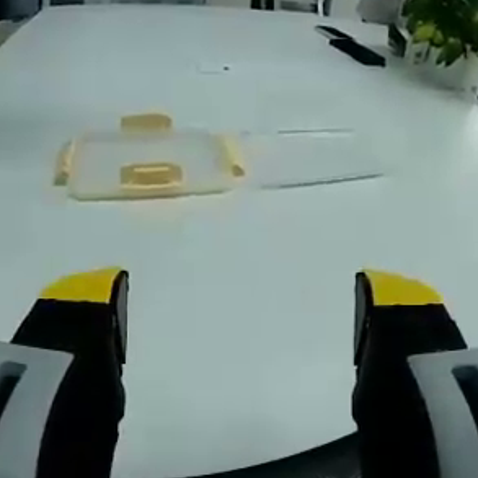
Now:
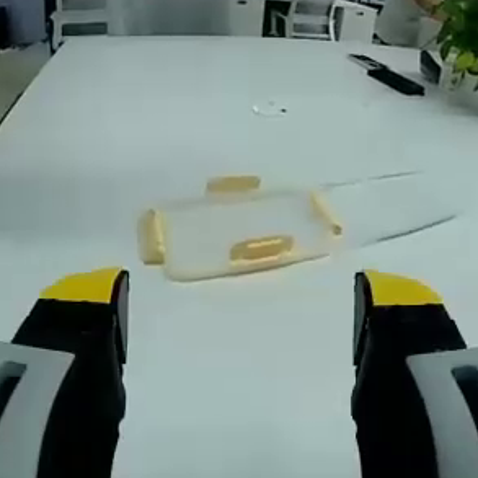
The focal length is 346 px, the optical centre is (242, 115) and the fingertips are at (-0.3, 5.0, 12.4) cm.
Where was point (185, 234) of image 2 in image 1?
[91, 161]
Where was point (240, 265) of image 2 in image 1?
[132, 189]
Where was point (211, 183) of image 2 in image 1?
[124, 119]
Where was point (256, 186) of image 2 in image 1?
[168, 126]
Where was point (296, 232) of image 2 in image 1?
[185, 164]
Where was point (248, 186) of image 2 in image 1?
[160, 125]
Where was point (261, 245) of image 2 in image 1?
[148, 171]
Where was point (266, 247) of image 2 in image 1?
[154, 173]
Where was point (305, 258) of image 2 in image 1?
[200, 191]
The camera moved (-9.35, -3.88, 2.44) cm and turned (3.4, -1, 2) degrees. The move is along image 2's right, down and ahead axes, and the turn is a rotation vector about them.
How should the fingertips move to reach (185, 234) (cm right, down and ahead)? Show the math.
Same point in image 1: (91, 161)
Lens distortion: too large to triangulate
Depth by eye ≈ 32.7 cm
Right of the camera ≈ -5.7 cm
Down from the camera ≈ 11.9 cm
Offset = (right, down, depth) − fingertips = (-5.7, 11.9, 32.7) − (-0.3, 5.0, 12.4) = (-5.4, 6.9, 20.3) cm
Between the fingers? no
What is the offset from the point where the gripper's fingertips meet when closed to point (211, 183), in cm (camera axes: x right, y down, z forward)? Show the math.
Same point in image 1: (124, 119)
Lens distortion: small
Corrected for the turn = (124, 119) rotated by (-3.4, 1, -2) degrees = (131, 143)
Disparity in x = 131 − 211 = -80 px
Pixels from centre = 131 − 242 = -111 px
Depth = (focal length × move right − pixels from centre × move ahead) ÷ disparity = (346 × (-9.35) − (-111) × 2.44) ÷ (-80) = (-3235.1 − (-270.84)) ÷ (-80) = -2964.26 ÷ (-80) = 37.1 cm
Right of the camera = (x − centre x) × depth ÷ focal length = (211 − 242) × 37.1 ÷ 346 = -3.3 cm
Down from the camera = (y − centre y) × depth ÷ focal length = (183 − 115) × 37.1 ÷ 346 = 7.3 cm
Offset = (right, down, depth) − fingertips = (-3.3, 7.3, 37.1) − (-0.3, 5.0, 12.4) = (-3.0, 2.3, 24.7) cm
Between the fingers? no
